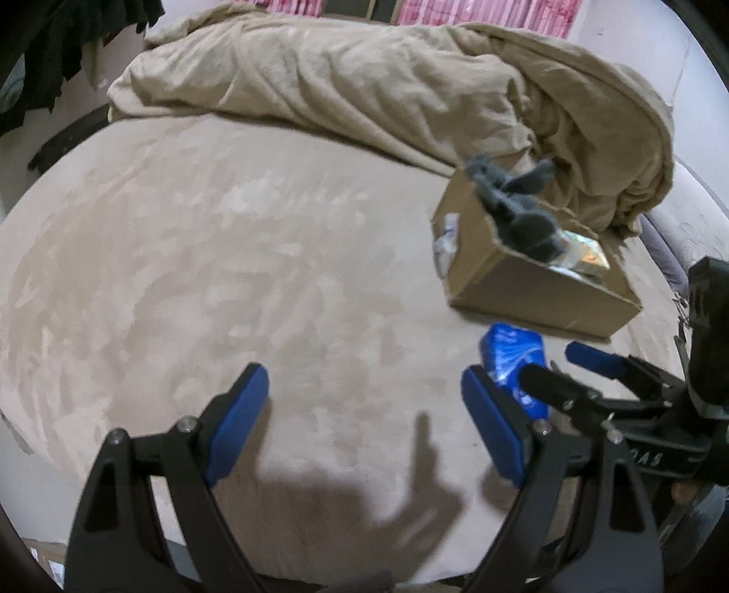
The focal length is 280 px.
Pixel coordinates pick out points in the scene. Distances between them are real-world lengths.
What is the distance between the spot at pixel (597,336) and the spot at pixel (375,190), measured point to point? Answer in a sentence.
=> The Euclidean distance from the spot at pixel (597,336) to the spot at pixel (375,190) measures 31.2 centimetres.
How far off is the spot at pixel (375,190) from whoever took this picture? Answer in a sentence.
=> The estimated depth of the spot at pixel (375,190) from the camera is 28.8 centimetres.
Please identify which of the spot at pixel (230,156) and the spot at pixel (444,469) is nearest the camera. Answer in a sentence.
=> Checking the spot at pixel (230,156) against the spot at pixel (444,469), the one with less depth is the spot at pixel (444,469).
